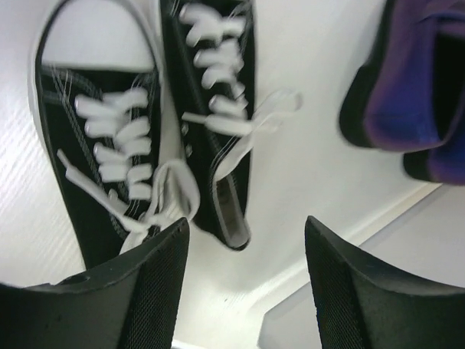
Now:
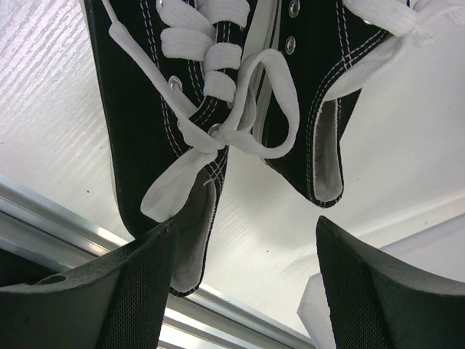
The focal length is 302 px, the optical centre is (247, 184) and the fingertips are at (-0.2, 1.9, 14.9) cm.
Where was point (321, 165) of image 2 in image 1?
[235, 225]
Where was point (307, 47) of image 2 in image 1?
[197, 151]
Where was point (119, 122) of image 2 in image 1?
[82, 225]
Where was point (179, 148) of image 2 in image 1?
[123, 234]
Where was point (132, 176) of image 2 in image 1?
[96, 258]
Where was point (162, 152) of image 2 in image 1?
[113, 239]
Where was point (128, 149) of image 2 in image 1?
[90, 242]
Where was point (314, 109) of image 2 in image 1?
[210, 187]
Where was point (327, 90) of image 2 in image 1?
[214, 174]
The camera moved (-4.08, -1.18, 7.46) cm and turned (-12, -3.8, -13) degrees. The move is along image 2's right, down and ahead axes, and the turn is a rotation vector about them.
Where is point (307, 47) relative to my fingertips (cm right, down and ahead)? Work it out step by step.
In image 1: (197, 151)
Lens distortion: small
Corrected for the turn = (197, 151) rotated by (12, 3.8, 13) degrees = (232, 77)
Disparity in x = 232 - 307 = -75 px
Pixels from centre = 232 - 247 = -15 px
Depth = (focal length * move right - pixels from centre * move ahead) / disparity = (302 * (-4.08) - (-15) * 7.46) / (-75) = (-1232.16 - (-111.9)) / (-75) = -1120.26 / (-75) = 14.9 cm
Right of the camera = (x - centre x) * depth / focal length = (307 - 247) * 14.9 / 302 = 3.0 cm
Down from the camera = (y - centre y) * depth / focal length = (47 - 184) * 14.9 / 302 = -6.8 cm
From the fingertips = (right, down, depth) - fingertips = (3.0, -6.8, 14.9) - (-0.2, 1.9, 14.9) = (3.2, -8.7, 0.0) cm
If I closed now, would that point be between the fingertips? no
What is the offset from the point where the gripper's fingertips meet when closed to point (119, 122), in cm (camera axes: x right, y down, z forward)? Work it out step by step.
In image 1: (82, 225)
Lens distortion: small, but the parallax is too slight for a reliable depth
Estimated depth ~ 15.3 cm
Right of the camera = (x - centre x) * depth / focal length = (119 - 247) * 15.3 / 302 = -6.5 cm
Down from the camera = (y - centre y) * depth / focal length = (122 - 184) * 15.3 / 302 = -3.1 cm
From the fingertips = (right, down, depth) - fingertips = (-6.5, -3.1, 15.3) - (-0.2, 1.9, 14.9) = (-6.3, -5.0, 0.4) cm
If I closed now, would that point be between the fingertips? no
